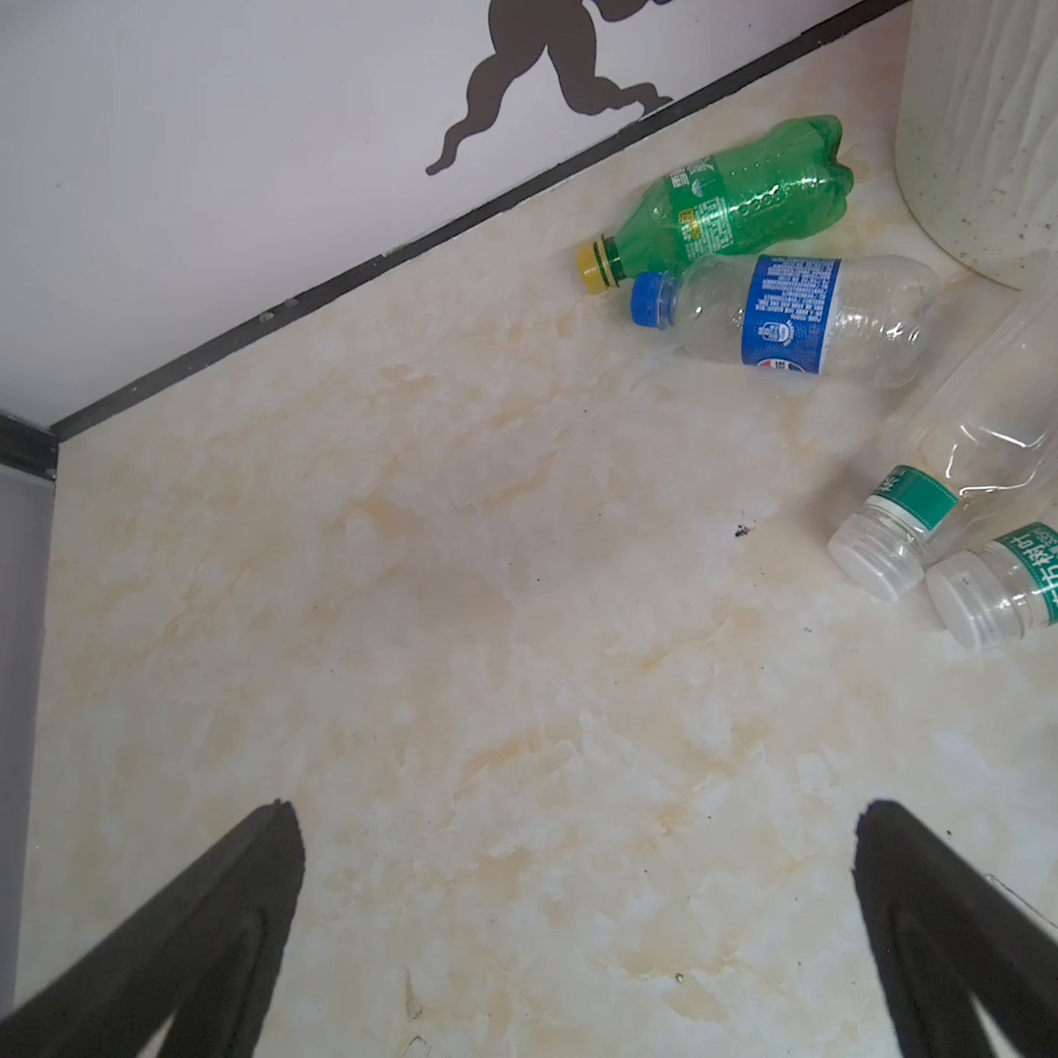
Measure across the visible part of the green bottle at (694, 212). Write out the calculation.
True span ≈ 15.5 cm
Opposite edges: (578, 251), (840, 163)
Span in the image = √((840 − 578)² + (251 − 163)²) = 276 px
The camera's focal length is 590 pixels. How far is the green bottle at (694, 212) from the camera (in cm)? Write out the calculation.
Depth = focal length × true span / span in the image = 590 × 15.5 / 276 = 33.1 cm
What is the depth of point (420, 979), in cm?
31.4
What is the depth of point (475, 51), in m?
0.410
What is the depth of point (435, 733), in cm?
35.2
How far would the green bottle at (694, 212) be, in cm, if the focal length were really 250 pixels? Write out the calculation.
Depth = focal length × true span / span in the image = 250 × 15.5 / 276 = 14.0 cm
